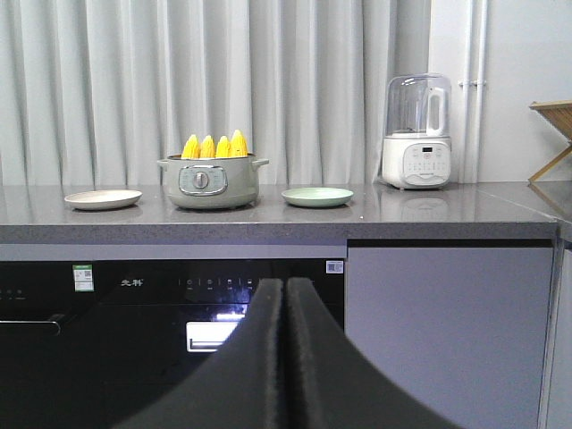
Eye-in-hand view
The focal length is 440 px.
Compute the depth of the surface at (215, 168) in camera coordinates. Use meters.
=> Around 1.09 m
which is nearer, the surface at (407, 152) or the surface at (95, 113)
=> The surface at (407, 152)
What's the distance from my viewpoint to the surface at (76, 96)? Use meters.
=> Around 1.60 m
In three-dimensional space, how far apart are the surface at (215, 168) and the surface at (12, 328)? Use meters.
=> Around 0.61 m
